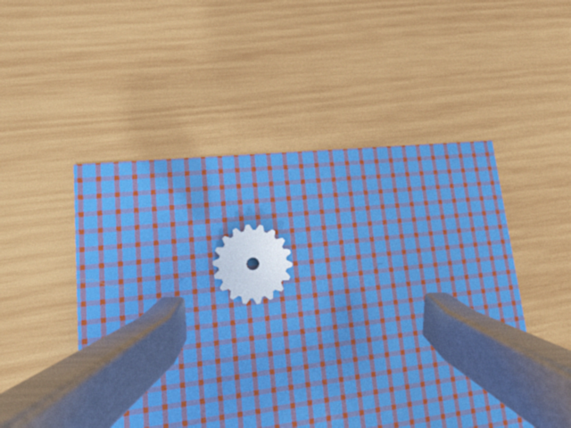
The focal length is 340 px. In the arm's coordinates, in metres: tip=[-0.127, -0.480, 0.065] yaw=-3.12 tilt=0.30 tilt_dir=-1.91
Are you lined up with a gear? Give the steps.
Gear: at (246, 277)
Going straight down, the gripper lands at: (282, 297)
Gap right in the image ≈ -0.021 m
Gap up in the image ≈ 0.012 m
Image right, in the arm's axes = (cos(yaw), sin(yaw)) = (cos(-3.12), sin(-3.12)) = (-1.000, -0.022)
Image up, in the arm's axes = (-sin(yaw), cos(yaw)) = (0.022, -1.000)
Move = gap right × image right + gap up × image up = -0.021 × (-1.000, -0.022) + 0.012 × (0.022, -1.000) = (0.021, -0.012) m
New position = tip + move = (-0.127, -0.480) + (0.021, -0.012) = (-0.106, -0.492) m
Distance to move = √(0.021² + (-0.012)²) = 0.024 m
Lined up (within 0.02 m)? 0.024 ≥ 0.02, so no
